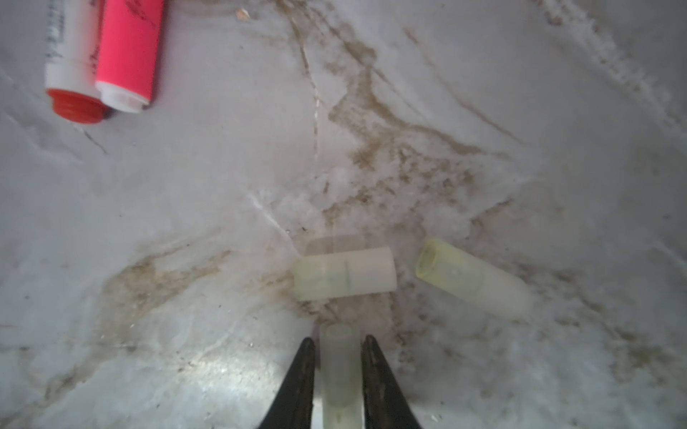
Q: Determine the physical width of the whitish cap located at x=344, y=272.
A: Best guess: 1.7 centimeters.
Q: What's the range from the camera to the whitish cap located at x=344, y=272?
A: It's roughly 9.7 centimeters from the lens.
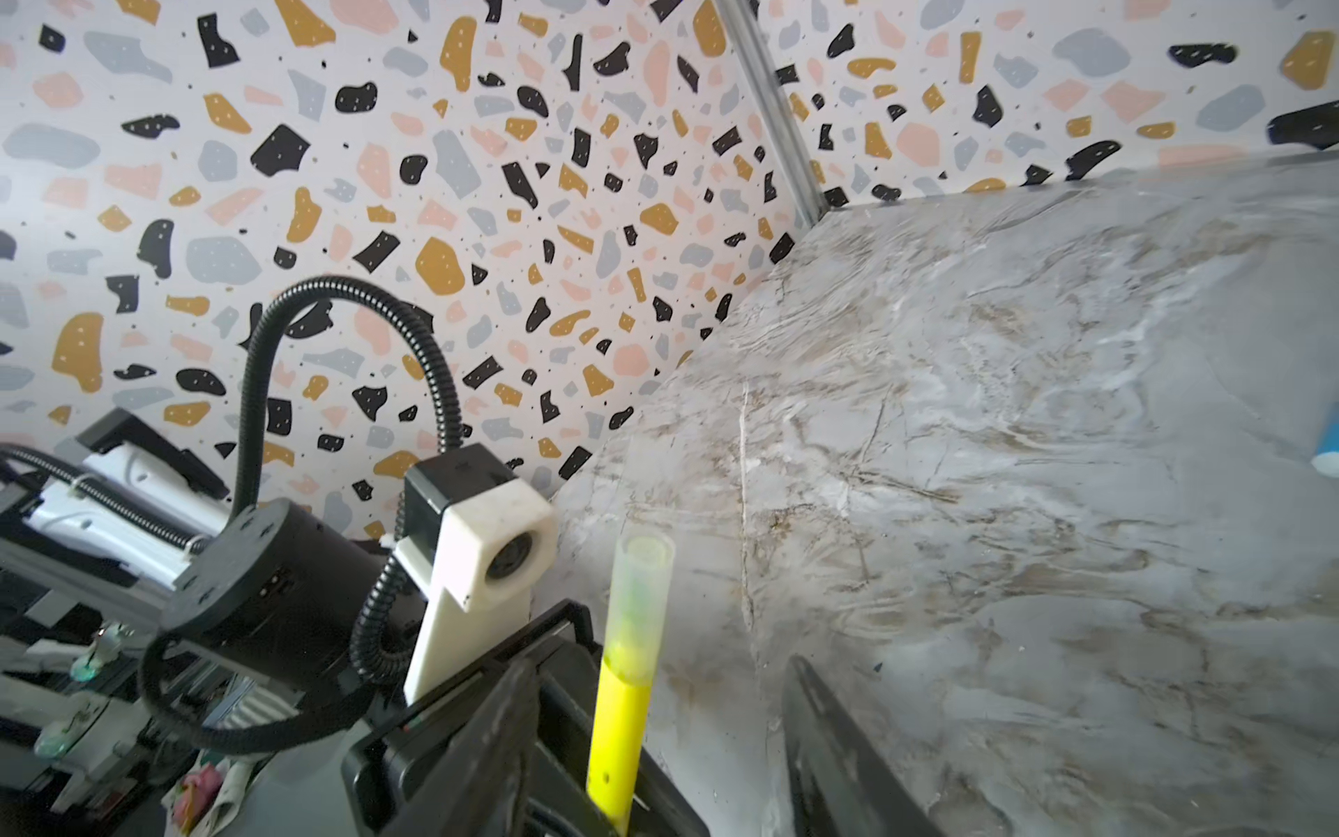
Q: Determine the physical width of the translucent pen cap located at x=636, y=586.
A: Best guess: 1.5 centimeters.
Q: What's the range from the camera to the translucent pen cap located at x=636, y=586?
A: It's roughly 12.1 centimeters from the lens.
